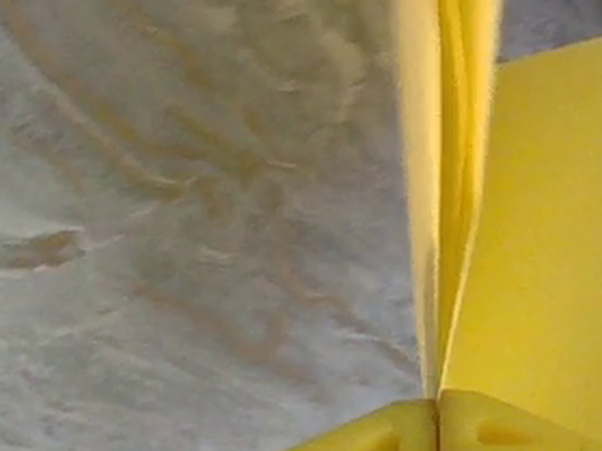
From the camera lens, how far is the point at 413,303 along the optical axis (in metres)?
0.190

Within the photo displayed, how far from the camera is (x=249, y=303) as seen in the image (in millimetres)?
171

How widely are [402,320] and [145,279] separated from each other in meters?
0.059

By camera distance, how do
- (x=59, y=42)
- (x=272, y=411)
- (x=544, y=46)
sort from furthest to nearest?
(x=544, y=46) > (x=272, y=411) > (x=59, y=42)

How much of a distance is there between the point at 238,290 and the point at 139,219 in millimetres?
24

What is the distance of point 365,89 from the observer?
0.588ft

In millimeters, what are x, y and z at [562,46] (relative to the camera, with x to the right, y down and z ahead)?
(67, -46, 206)

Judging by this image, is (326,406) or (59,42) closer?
(59,42)

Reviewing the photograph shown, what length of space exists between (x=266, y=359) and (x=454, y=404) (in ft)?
0.290

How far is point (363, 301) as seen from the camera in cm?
18.4

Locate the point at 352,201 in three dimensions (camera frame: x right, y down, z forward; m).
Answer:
(0.011, -0.005, 0.180)

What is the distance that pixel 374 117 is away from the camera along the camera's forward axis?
0.593ft

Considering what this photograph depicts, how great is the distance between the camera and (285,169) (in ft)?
0.563

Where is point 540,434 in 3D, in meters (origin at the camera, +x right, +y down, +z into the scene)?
(0.023, 0.020, 0.081)

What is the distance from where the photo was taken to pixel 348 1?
0.175 metres

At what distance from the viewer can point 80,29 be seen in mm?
150

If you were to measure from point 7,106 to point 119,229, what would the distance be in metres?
0.028

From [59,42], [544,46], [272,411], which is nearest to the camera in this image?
[59,42]

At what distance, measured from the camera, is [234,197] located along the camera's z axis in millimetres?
167

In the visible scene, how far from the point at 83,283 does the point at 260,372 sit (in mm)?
39

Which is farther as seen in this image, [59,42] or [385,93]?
[385,93]

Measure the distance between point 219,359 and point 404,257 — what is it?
0.046 meters

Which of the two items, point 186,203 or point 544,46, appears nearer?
point 186,203
